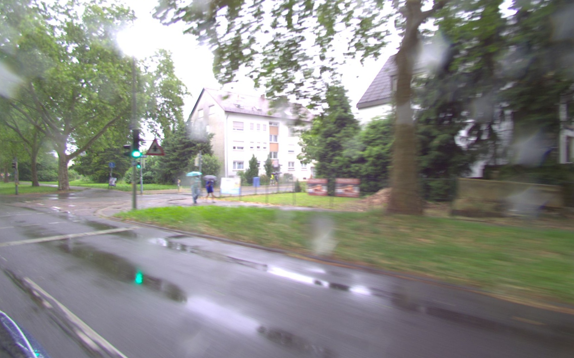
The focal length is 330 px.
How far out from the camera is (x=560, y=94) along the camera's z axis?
16.1m

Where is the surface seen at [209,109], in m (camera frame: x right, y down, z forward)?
(-11.82, -10.22, 50.28)

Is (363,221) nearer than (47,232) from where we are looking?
Yes

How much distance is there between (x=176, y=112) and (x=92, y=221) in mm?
25336

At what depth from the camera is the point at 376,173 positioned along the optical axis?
2112cm

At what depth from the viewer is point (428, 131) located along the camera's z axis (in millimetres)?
17427

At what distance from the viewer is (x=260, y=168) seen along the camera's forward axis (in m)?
50.7

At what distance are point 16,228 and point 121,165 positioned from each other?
2414 inches

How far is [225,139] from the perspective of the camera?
4670 centimetres

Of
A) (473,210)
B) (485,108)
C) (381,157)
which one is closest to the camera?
(473,210)

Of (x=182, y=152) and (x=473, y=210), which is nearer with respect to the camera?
(x=473, y=210)

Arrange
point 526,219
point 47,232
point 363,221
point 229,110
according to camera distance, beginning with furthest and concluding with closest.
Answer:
1. point 229,110
2. point 526,219
3. point 47,232
4. point 363,221

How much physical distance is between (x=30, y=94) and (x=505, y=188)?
35.3m

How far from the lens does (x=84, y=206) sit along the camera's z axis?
18.8 meters

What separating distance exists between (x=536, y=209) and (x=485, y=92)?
268 inches

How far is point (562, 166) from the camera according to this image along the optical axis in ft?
43.4

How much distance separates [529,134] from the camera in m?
14.0

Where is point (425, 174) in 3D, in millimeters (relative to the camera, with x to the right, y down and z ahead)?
(7896, -261, 18876)

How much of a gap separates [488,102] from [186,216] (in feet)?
49.9

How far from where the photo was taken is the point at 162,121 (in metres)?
32.9

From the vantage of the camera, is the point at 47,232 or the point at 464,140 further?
the point at 464,140

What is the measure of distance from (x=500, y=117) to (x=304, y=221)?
12881 millimetres

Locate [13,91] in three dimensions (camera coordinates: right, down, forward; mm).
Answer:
(-22449, -7027, 27134)
